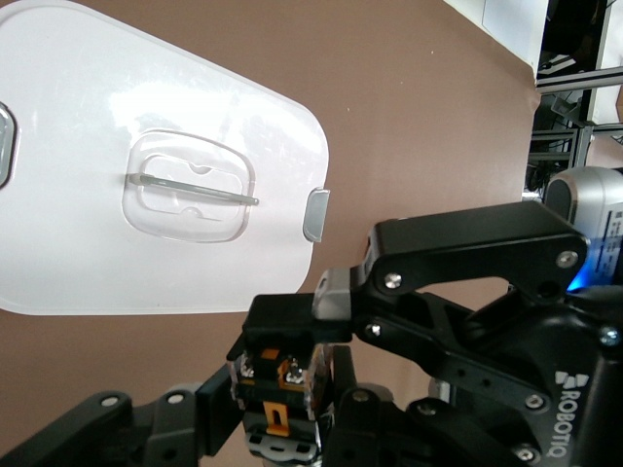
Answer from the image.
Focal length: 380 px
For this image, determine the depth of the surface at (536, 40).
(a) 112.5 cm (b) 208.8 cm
a
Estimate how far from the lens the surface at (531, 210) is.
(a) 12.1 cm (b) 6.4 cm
a
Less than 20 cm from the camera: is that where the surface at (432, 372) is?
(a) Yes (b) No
a
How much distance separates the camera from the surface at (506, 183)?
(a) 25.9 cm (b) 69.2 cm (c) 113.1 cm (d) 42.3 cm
c
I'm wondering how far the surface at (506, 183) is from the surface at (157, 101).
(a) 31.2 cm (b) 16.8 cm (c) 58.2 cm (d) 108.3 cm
d
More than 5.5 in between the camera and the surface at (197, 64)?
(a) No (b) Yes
b
